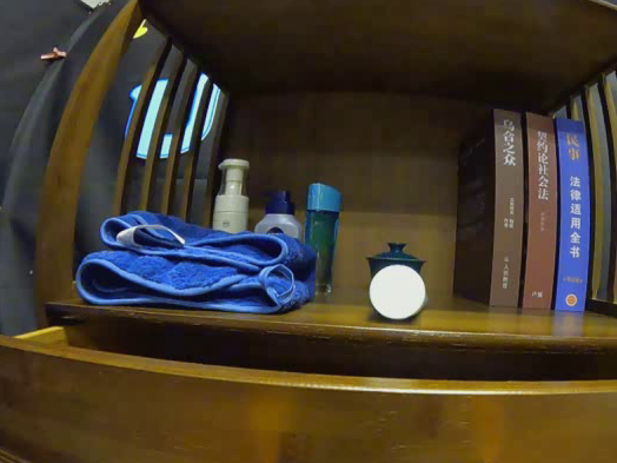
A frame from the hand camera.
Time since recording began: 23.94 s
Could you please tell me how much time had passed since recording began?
23.94 s
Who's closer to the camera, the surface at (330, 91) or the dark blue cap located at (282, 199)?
dark blue cap located at (282, 199)
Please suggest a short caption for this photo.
Towels, bottles and books on a wooden shelf
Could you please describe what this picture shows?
A wooden shelf with slatted sides holds folded blue towels, several bottles, a dark green lidded pot behind a white round object, and three upright books, with an open drawer below.
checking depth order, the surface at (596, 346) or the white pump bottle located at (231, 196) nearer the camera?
surface at (596, 346)
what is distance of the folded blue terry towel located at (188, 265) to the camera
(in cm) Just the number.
26.3
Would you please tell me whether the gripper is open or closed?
Can't tell; no gripper is visible
